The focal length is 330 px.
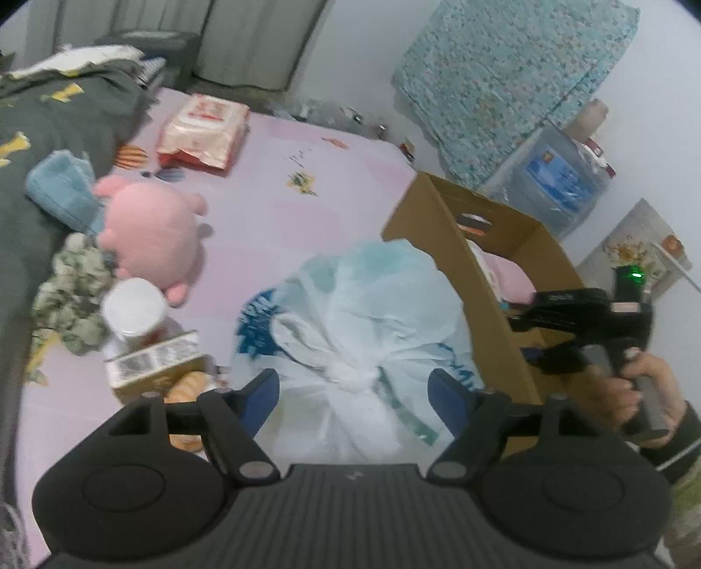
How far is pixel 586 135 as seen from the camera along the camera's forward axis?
2.184 feet

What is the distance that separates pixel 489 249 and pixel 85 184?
23.58 inches

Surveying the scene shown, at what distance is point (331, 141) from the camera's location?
623 mm

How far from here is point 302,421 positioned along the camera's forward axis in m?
0.199

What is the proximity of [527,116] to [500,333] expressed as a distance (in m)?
1.200

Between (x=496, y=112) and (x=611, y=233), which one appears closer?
(x=611, y=233)

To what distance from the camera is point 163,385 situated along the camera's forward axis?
0.630 ft

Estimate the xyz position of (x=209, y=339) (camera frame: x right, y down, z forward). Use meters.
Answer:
(-0.127, 0.038, 0.267)

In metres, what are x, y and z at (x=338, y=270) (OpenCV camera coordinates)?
(-0.012, -0.021, 0.263)

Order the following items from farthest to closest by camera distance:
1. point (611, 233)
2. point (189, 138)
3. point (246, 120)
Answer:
point (611, 233) > point (246, 120) > point (189, 138)

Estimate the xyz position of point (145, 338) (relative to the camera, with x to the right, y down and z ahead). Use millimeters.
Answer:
(-144, 29, 192)

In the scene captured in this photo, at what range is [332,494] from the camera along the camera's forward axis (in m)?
0.053

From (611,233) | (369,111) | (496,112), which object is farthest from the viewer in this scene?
(369,111)

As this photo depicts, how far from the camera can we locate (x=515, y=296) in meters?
0.478

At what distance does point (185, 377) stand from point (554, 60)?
4.881ft

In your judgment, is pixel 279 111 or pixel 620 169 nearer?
pixel 620 169

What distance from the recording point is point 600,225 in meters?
0.799

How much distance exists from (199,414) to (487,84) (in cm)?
161.3

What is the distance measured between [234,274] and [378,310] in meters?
0.172

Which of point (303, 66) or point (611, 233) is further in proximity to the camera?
point (303, 66)

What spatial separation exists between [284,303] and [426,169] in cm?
156.2

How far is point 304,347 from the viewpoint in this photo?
0.773ft

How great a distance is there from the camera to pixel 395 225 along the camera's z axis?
0.432 meters
